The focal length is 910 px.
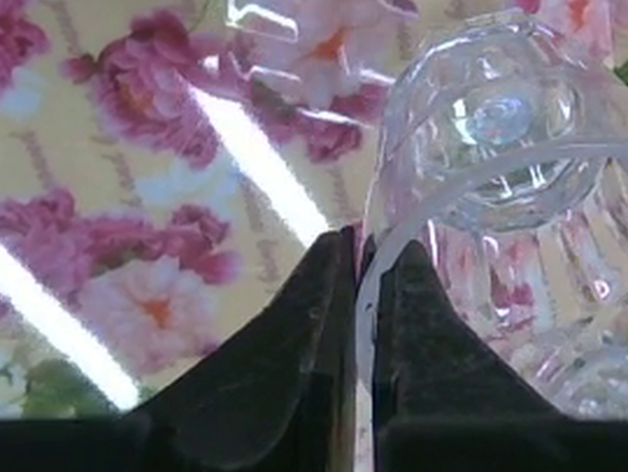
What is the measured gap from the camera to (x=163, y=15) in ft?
0.597

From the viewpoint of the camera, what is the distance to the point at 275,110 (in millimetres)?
200

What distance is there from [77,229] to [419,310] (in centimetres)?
11.1

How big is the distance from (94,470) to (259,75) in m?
0.165

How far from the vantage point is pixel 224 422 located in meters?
0.079

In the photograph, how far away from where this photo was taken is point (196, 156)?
200mm

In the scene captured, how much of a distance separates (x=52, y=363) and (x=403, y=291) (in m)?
0.123

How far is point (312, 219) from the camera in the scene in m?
0.218

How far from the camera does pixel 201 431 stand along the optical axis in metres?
0.076

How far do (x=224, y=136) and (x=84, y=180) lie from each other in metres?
0.030

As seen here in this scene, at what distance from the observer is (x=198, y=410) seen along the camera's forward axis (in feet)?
0.270

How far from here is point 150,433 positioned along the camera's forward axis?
0.129 ft

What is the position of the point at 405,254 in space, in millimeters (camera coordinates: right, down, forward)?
(14, 3, 133)

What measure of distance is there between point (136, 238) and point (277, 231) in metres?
0.032

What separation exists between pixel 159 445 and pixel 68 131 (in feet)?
0.512

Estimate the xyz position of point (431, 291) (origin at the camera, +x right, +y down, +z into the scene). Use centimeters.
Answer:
(1.5, 0.7, 11.6)

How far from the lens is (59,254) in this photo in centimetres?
20.1

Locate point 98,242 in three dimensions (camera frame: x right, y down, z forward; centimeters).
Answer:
(-4.6, 0.1, 20.3)
